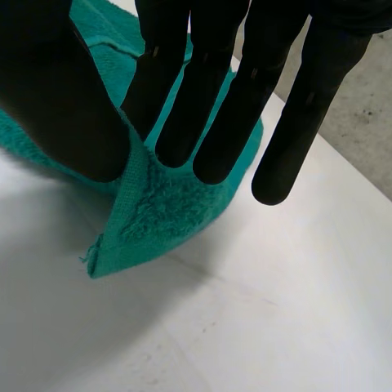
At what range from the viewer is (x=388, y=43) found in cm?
52.3

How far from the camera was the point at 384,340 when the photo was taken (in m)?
0.235

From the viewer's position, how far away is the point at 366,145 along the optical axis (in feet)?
1.882

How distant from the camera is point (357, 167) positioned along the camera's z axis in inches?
23.15

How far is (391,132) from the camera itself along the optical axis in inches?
21.69

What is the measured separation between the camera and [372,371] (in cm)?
20.4

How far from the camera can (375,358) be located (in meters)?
0.215

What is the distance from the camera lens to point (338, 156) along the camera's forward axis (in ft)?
1.895

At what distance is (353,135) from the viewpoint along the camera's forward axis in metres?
0.581
